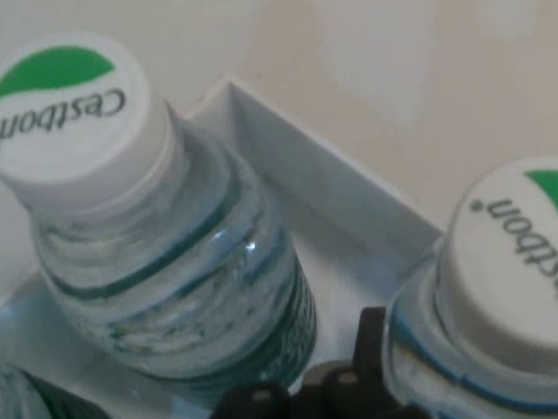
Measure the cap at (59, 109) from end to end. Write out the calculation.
Actual span: about 3.4 cm
Edge pixels: (14, 54), (135, 200)
Span in the image = sqrt((135 - 14)^2 + (200 - 54)^2) = 190 px
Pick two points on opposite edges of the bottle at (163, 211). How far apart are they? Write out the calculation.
Actual span: about 5.5 cm
Edge pixels: (43, 273), (249, 168)
Span in the image = sqrt((249 - 43)^2 + (273 - 168)^2) = 231 px
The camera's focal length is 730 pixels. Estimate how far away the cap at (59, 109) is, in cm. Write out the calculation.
Distance from the camera = focal length * actual span / span in the image = 730 * 3.4 / 190 = 13.1 cm
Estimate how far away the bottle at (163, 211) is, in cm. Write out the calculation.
Distance from the camera = focal length * actual span / span in the image = 730 * 5.5 / 231 = 17.4 cm
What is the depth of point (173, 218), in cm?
15.6
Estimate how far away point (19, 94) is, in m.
0.13
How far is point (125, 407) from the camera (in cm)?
30.1
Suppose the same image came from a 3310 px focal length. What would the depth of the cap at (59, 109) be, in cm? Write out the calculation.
Distance from the camera = focal length * actual span / span in the image = 3310 * 3.4 / 190 = 59.2 cm
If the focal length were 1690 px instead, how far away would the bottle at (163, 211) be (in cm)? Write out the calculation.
Distance from the camera = focal length * actual span / span in the image = 1690 * 5.5 / 231 = 40.2 cm
